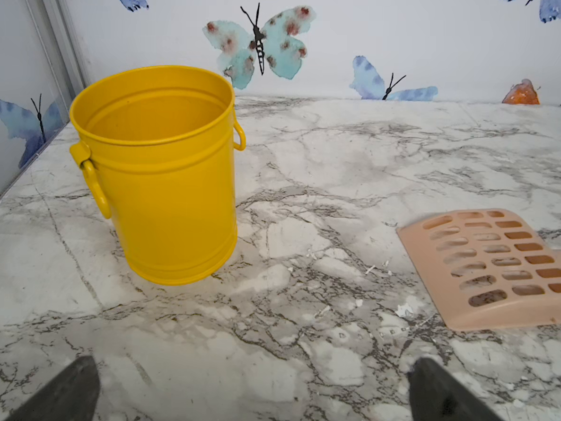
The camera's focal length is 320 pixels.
**Is the yellow bucket at x=153, y=121 higher or lower than the gripper's aim point in the wrist camera, and by what distance?**
up by 0.023 m

**Please find the distance between the tan scoop at x=497, y=279 and the gripper's fingertips.**
0.203 m

**Question for the scene: gripper goes 0.37 m ahead in its facing direction — is the yellow bucket at x=153, y=121 still beyond it?**
no

